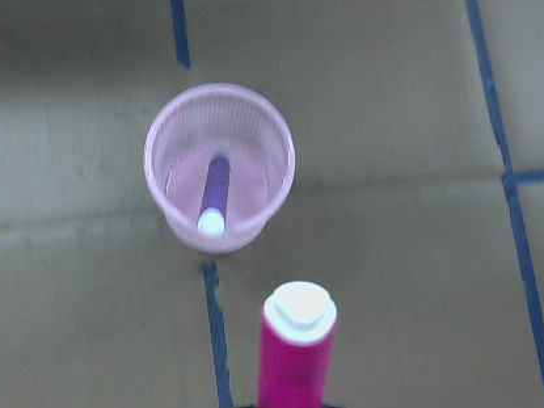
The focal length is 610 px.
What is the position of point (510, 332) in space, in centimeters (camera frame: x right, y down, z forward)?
(17.7, 9.6, 45.5)

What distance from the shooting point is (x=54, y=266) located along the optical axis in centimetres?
43.2

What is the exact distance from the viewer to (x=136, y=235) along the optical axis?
0.442 m

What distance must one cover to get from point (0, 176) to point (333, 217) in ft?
0.819

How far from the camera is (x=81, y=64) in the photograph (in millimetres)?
465

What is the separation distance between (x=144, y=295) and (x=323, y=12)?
0.264 meters

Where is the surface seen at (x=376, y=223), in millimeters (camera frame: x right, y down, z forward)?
(79, 15, 462)

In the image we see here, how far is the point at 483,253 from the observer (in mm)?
465

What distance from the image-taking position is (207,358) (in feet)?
1.410

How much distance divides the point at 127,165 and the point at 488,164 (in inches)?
10.94

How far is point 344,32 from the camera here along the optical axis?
1.612 ft

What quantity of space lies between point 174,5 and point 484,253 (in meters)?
0.308

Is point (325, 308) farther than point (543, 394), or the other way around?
point (543, 394)

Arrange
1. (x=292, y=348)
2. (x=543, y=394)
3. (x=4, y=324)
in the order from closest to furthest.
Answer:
(x=292, y=348)
(x=4, y=324)
(x=543, y=394)

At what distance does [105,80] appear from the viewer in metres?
0.464

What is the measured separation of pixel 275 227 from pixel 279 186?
0.310 ft

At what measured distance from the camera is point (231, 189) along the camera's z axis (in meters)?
0.448

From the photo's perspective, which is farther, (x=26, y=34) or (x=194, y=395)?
(x=26, y=34)

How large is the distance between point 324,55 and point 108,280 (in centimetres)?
24.1

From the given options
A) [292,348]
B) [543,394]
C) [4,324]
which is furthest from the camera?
[543,394]

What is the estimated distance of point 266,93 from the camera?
0.475 m

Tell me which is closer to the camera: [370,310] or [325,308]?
[325,308]

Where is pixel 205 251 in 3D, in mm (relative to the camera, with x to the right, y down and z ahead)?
(-49, 35, 444)
